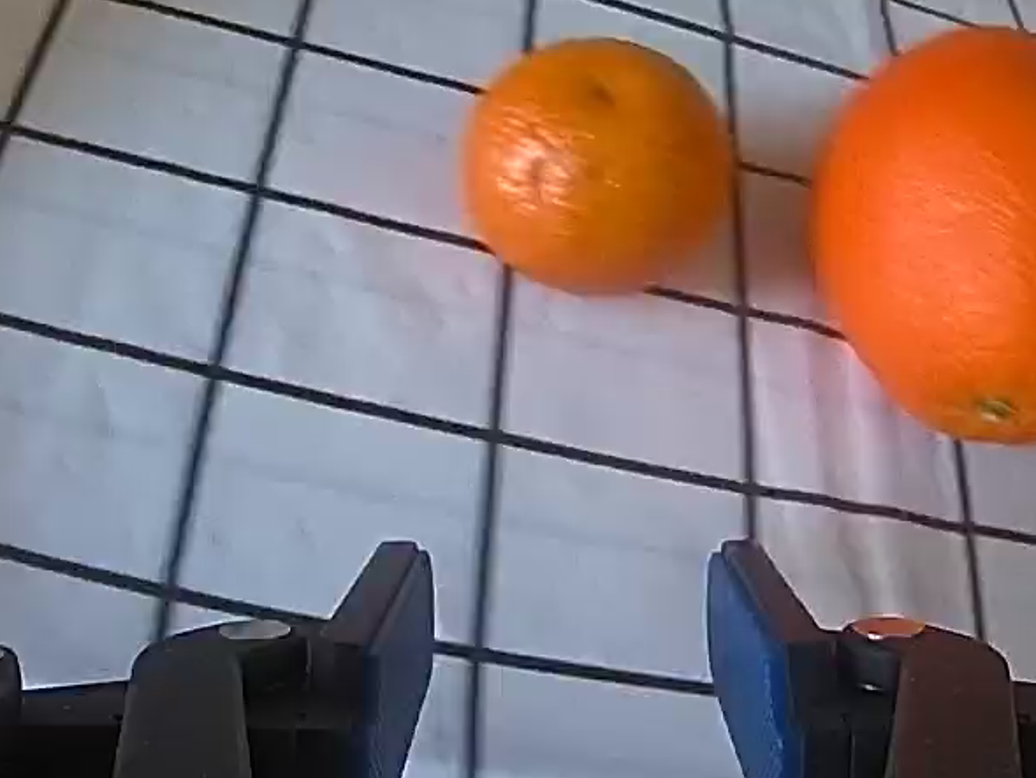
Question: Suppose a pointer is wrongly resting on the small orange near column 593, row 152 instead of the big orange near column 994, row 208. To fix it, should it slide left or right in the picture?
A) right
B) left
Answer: A

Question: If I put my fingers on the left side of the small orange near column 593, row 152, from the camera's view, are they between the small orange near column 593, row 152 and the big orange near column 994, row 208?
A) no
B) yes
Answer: A

